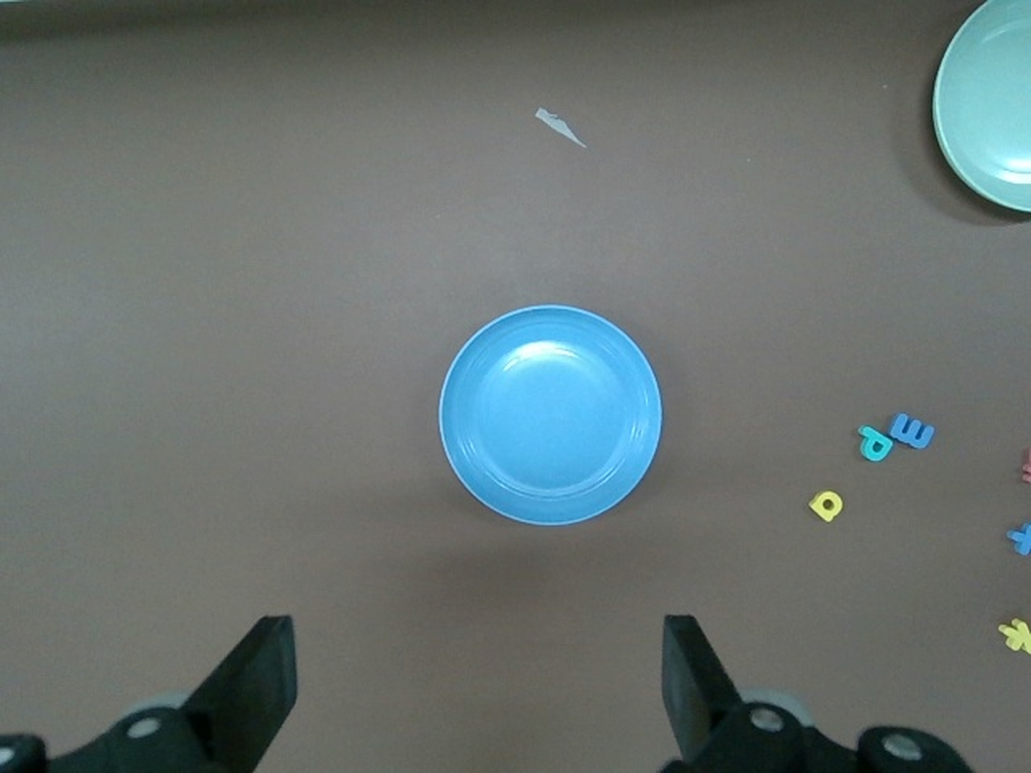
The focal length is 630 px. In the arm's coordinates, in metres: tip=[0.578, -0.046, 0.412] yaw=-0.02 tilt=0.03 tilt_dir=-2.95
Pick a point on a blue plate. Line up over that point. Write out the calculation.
Blue plate: pixel (550, 398)
Spot straight below the gripper: (522, 419)
Gap right in the image ≈ 0.026 m
Gap up in the image ≈ 0.019 m
Image right, in the arm's axes = (cos(yaw), sin(yaw)) = (cos(-0.02), sin(-0.02)) = (1.000, -0.020)
Image up, in the arm's axes = (-sin(yaw), cos(yaw)) = (0.020, 1.000)
Move = gap right × image right + gap up × image up = 0.026 × (1.000, -0.020) + 0.019 × (0.020, 1.000) = (0.026, 0.018) m
Goal = tip + move = (0.578, -0.046) + (0.026, 0.018) = (0.604, -0.028) m
Distance to move = √(0.026² + 0.018²) = 0.032 m
Already lined up (within 0.02 m)? 0.032 ≥ 0.02, so no
